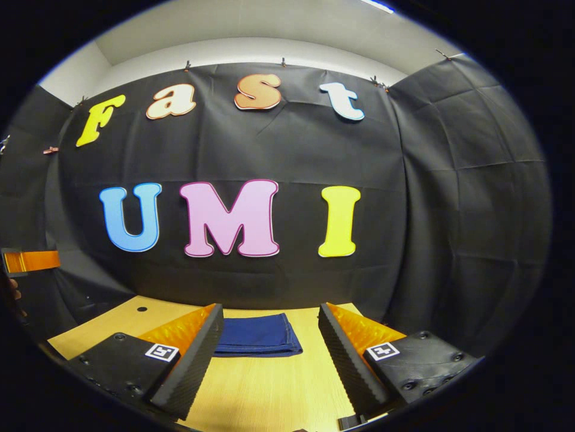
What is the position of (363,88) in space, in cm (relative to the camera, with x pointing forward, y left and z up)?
(77.7, -44.7, 79.1)

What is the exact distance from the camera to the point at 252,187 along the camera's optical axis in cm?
68.0

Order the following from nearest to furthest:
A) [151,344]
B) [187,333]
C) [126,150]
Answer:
[151,344]
[187,333]
[126,150]

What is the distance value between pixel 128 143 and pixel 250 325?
1024 mm

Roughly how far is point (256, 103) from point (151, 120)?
490 millimetres

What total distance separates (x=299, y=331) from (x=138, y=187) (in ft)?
2.989

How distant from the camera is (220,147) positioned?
2.167 feet

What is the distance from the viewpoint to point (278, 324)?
584 mm

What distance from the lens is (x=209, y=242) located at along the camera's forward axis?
2.197ft

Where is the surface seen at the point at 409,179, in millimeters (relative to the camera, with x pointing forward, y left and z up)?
(798, -607, 206)

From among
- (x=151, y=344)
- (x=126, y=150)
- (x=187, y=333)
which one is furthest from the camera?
(x=126, y=150)

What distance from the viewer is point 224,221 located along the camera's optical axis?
0.669 m

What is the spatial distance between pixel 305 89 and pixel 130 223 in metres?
1.047

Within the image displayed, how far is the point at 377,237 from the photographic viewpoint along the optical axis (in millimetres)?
775

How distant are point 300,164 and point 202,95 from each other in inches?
22.60

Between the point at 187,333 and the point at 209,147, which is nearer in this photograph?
the point at 187,333

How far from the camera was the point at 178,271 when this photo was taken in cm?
66.9

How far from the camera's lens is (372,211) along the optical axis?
0.767 metres

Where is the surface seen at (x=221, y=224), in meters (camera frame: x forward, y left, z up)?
(0.667, 0.240, -0.036)

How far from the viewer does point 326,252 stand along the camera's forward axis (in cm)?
73.1

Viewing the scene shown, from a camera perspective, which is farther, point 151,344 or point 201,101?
point 201,101

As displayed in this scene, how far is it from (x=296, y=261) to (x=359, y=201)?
0.378m

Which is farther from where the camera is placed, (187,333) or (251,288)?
(251,288)
